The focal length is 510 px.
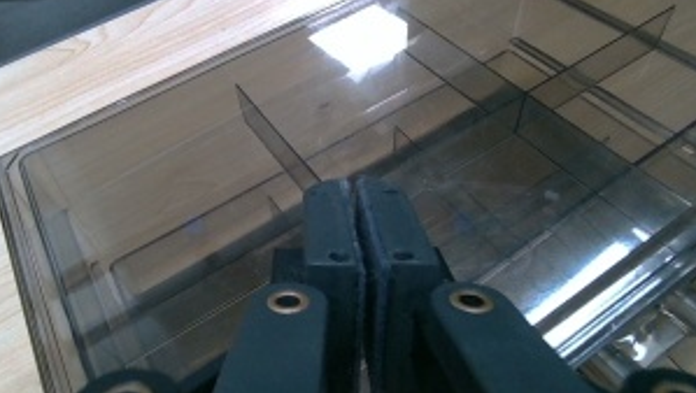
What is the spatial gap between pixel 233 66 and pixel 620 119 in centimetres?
17.0

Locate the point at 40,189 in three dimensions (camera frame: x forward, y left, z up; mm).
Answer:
(144, 93, 2)

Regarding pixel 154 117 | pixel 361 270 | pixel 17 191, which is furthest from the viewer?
pixel 154 117

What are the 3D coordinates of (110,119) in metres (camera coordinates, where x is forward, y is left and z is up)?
(0.150, 0.074, 0.024)

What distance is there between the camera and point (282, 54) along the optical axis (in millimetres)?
177

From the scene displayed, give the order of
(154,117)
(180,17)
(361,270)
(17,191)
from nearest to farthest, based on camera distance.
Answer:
(361,270), (17,191), (154,117), (180,17)

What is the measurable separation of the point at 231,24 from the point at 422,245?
0.995 feet

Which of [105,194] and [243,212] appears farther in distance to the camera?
[243,212]

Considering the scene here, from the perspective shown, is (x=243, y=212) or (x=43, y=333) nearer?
(x=43, y=333)

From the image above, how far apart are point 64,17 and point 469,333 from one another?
159.4cm

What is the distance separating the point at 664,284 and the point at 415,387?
2.45 inches

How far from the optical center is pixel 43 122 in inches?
11.45

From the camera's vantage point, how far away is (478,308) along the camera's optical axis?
0.235 feet

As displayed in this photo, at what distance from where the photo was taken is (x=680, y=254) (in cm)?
11.3

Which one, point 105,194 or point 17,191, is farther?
point 105,194

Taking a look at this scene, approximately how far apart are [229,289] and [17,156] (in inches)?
3.95

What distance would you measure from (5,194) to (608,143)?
244 mm

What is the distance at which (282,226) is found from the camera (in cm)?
23.1

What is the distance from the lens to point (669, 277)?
11.0cm

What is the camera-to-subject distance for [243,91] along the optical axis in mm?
176

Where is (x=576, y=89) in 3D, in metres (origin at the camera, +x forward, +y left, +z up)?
(0.241, -0.104, 0.049)

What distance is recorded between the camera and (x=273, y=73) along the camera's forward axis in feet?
0.588

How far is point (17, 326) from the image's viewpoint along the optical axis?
213mm
